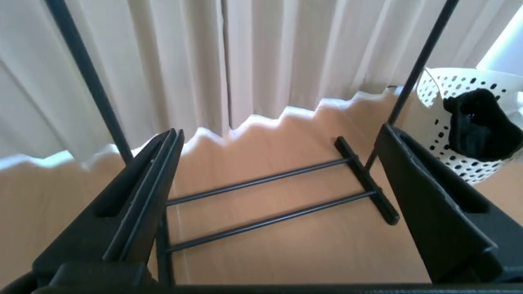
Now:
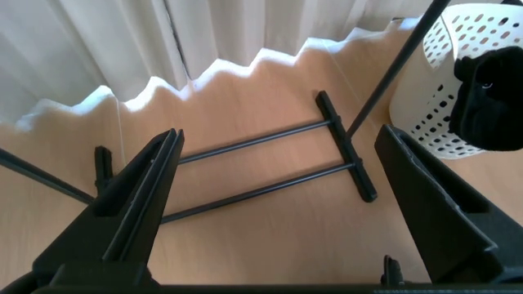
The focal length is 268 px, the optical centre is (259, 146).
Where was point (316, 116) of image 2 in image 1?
[336, 156]
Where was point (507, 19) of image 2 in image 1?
[475, 79]
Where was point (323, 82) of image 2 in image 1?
[339, 131]
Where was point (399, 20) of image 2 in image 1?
[393, 87]
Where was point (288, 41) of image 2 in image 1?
[309, 98]
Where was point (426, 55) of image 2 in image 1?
[421, 100]
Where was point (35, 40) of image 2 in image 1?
[126, 91]
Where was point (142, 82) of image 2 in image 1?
[192, 131]
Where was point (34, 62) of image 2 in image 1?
[119, 108]
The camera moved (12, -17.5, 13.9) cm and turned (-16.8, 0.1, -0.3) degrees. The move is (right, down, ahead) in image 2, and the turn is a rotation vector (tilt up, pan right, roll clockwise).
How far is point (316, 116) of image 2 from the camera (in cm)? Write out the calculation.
In image 1: (336, 156)
Lens distortion: small
Corrected for the turn = (336, 156) rotated by (16.8, -0.1, 0.3) degrees = (338, 76)
Shift in y = 76 - 116 = -40 px
Pixels from centre = 76 - 146 = -70 px
Depth = (focal length × move down - pixels from centre × move ahead) / shift = (268 × (-17.5) - (-70) × 13.9) / (-40) = (-4690 - (-973)) / (-40) = -3717 / (-40) = 92.9 cm
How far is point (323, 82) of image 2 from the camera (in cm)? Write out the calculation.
In image 1: (339, 131)
Lens distortion: small
Corrected for the turn = (339, 131) rotated by (16.8, -0.1, 0.3) degrees = (344, 49)
Shift in y = 49 - 82 = -33 px
Pixels from centre = 49 - 146 = -97 px
Depth = (focal length × move down - pixels from centre × move ahead) / shift = (268 × (-17.5) - (-97) × 13.9) / (-33) = (-4690 - (-1348.3)) / (-33) = -3341.7 / (-33) = 101.3 cm
